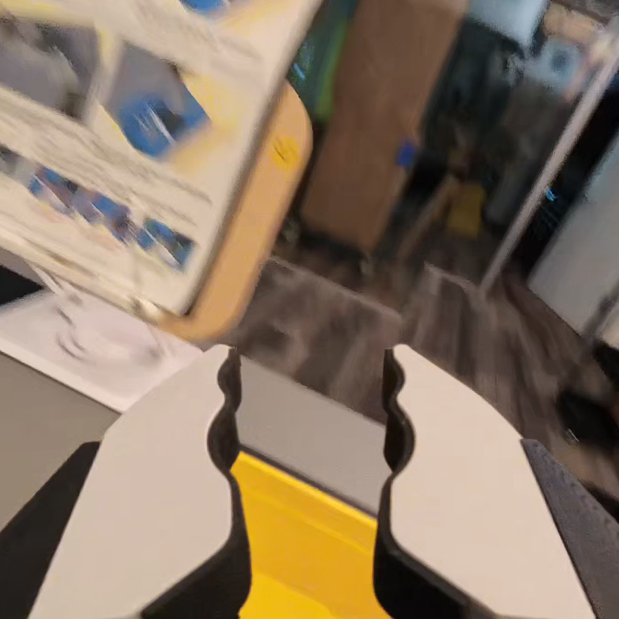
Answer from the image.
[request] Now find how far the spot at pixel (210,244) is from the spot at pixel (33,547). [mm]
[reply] ~381 mm
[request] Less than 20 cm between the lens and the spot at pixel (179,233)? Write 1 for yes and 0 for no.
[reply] 0
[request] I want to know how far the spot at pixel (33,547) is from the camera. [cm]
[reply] The depth is 6.8 cm.
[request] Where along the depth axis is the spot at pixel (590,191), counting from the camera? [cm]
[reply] The spot at pixel (590,191) sits about 433.7 cm away.
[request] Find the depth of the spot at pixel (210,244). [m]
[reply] Close to 0.436 m.
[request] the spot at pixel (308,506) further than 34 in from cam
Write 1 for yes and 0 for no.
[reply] 0
